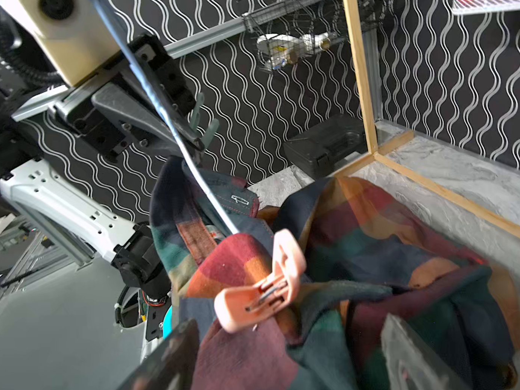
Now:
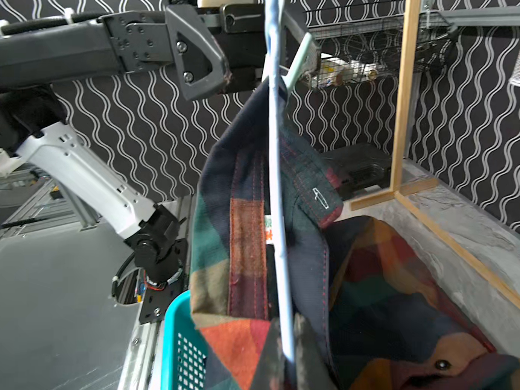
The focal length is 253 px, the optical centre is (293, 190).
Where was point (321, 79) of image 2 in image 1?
[275, 60]
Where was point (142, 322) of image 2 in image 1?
[149, 339]
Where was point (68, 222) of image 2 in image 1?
[64, 265]
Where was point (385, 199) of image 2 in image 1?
[366, 163]
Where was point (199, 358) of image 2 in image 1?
hidden
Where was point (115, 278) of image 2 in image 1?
[117, 305]
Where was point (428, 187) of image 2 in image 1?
[405, 141]
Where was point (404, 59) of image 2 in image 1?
[349, 20]
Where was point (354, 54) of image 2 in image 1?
[305, 27]
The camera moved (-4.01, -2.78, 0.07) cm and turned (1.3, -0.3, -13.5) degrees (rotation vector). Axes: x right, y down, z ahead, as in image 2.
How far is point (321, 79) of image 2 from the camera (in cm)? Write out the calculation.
Match in image 1: (275, 60)
Lens distortion: small, but non-square pixels can throw off triangulation
Estimated depth ~ 59.7 cm
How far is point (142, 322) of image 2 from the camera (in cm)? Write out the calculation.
Match in image 1: (149, 339)
Lens distortion: small, but non-square pixels can throw off triangulation
Estimated depth ~ 46.1 cm
